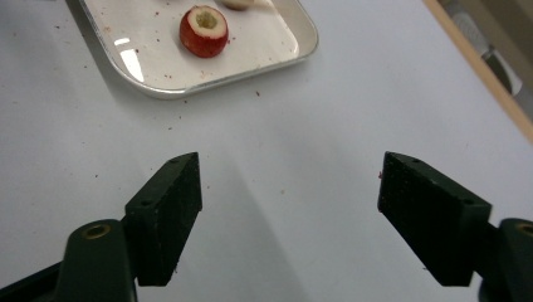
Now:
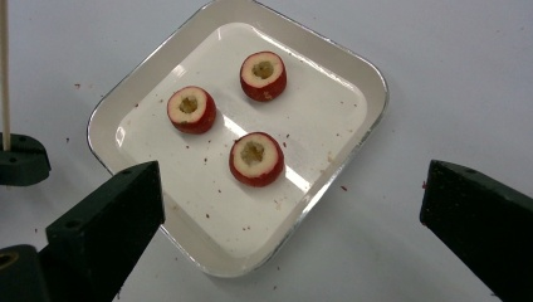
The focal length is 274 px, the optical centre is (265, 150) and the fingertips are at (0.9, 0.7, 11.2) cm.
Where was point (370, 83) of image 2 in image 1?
[307, 41]
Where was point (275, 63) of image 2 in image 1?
out of view
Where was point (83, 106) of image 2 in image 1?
out of view
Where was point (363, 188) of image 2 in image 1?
[271, 100]
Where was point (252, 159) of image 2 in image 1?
[203, 26]
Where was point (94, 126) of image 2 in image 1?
out of view
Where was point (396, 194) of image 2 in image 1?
[291, 116]
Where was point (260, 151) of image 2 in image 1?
[212, 25]
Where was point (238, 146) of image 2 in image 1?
[197, 9]
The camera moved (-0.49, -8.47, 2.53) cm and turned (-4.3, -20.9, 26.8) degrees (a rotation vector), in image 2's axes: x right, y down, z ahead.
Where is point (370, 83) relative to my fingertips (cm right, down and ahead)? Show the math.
Match in image 1: (307, 41)
Lens distortion: small
Corrected for the turn = (307, 41) rotated by (4.3, 20.9, -26.8) degrees = (350, -28)
Shift in y = -28 − 83 = -111 px
Pixels from centre = -28 − 150 = -178 px
Depth = (focal length × move down − pixels from centre × move ahead) ÷ shift = (274 × (-8.47) − (-178) × 2.53) ÷ (-111) = (-2320.78 − (-450.34)) ÷ (-111) = -1870.44 ÷ (-111) = 16.9 cm
Right of the camera = (x − centre x) × depth ÷ focal length = (370 − 265) × 16.9 ÷ 274 = 6.5 cm
Down from the camera = (y − centre y) × depth ÷ focal length = (83 − 150) × 16.9 ÷ 274 = -4.1 cm
From the fingertips = (right, down, depth) − fingertips = (6.5, -4.1, 16.9) − (0.9, 0.7, 11.2) = (5.6, -4.8, 5.7) cm
If I closed now, would that point be between the fingertips? no
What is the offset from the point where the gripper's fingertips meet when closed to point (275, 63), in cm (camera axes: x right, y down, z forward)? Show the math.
Match in image 1: out of view, so can't triangulate
Depth by eye ≈ 16.7 cm
Right of the camera = (x − centre x) × depth ÷ focal length = (275 − 265) × 16.7 ÷ 274 = 0.6 cm
Down from the camera = (y − centre y) × depth ÷ focal length = (63 − 150) × 16.7 ÷ 274 = -5.3 cm
From the fingertips = (right, down, depth) − fingertips = (0.6, -5.3, 16.7) − (0.9, 0.7, 11.2) = (-0.3, -6.0, 5.5) cm
If I closed now, would that point be between the fingertips? no
